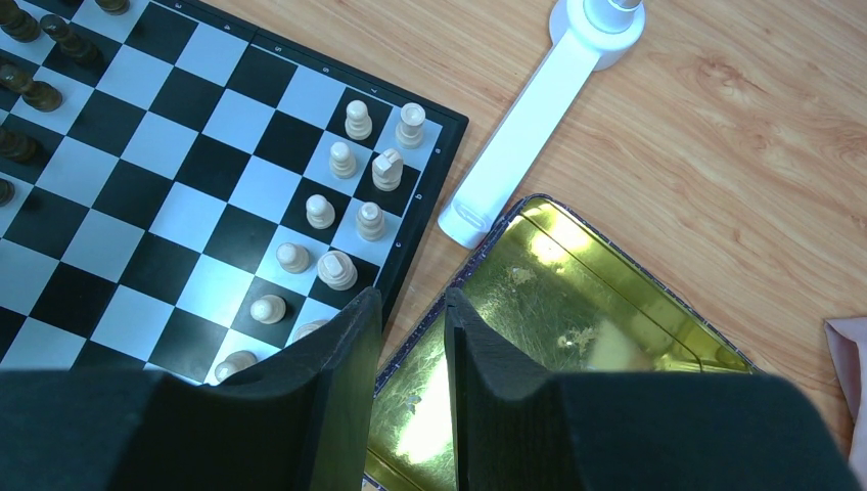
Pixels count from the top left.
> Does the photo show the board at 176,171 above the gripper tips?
Yes
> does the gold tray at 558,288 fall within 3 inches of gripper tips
No
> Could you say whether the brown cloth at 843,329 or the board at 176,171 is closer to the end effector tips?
The board
